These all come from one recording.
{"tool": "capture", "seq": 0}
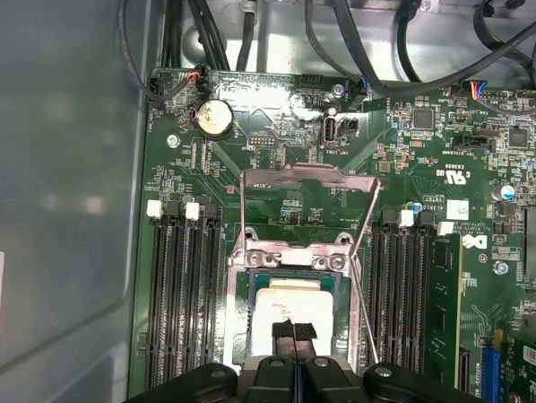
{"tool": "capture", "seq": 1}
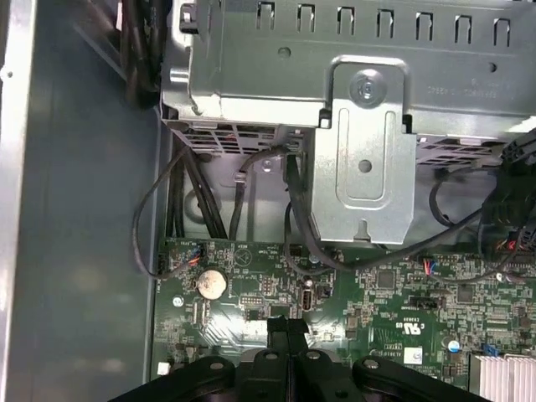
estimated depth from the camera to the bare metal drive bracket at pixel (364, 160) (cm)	15.6
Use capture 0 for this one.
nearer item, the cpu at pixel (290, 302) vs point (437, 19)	cpu at pixel (290, 302)
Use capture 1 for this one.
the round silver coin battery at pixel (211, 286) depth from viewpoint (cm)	22.9
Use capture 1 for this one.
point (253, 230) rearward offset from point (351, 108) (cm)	9.5
